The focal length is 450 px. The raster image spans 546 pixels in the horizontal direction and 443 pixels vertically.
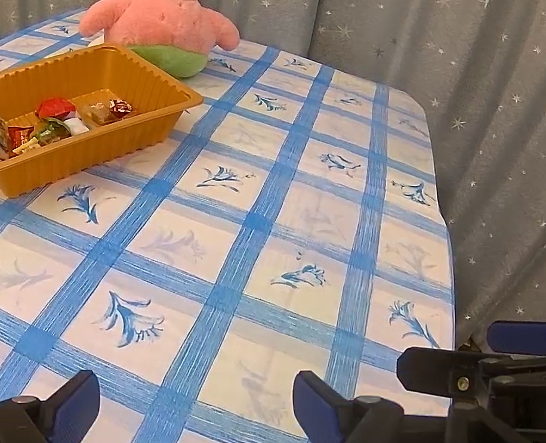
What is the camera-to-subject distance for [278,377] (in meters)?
0.338

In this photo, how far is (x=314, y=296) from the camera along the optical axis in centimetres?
41.2

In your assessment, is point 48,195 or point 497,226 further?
point 497,226

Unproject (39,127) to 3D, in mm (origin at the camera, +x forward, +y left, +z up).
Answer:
(509, 294, 128)

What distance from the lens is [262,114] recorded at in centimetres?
65.3

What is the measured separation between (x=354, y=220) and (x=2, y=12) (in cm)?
112.6

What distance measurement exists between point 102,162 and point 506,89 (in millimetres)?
873

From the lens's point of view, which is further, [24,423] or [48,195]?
[48,195]

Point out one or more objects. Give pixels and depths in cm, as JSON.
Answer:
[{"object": "ribbed rectangular plastic tray", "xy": [89, 155], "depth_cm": 45.7}]

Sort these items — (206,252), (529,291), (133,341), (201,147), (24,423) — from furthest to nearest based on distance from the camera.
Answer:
(529,291) → (201,147) → (206,252) → (133,341) → (24,423)

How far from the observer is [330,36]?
932mm

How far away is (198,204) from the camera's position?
473 mm

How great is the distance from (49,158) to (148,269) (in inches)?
6.22

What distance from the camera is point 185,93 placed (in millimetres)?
521

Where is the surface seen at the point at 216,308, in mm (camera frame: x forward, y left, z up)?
(374, 48, -74)

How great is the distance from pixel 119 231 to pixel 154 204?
0.056 m

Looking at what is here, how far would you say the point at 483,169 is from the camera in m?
1.017

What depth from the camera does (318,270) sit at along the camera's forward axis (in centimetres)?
43.9
